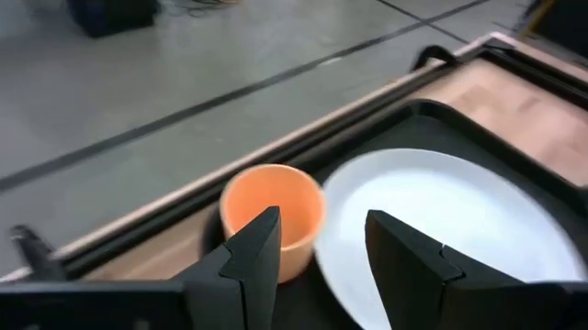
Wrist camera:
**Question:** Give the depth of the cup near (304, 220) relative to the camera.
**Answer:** About 28.6 cm

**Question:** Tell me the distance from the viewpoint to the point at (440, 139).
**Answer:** About 44.7 cm

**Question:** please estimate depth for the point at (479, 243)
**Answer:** About 33.5 cm

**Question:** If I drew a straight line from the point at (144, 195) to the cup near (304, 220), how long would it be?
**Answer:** About 124.4 cm

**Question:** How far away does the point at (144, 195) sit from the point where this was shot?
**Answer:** About 132.1 cm

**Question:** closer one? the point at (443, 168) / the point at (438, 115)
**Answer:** The point at (443, 168)

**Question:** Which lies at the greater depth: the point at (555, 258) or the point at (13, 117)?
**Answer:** The point at (13, 117)

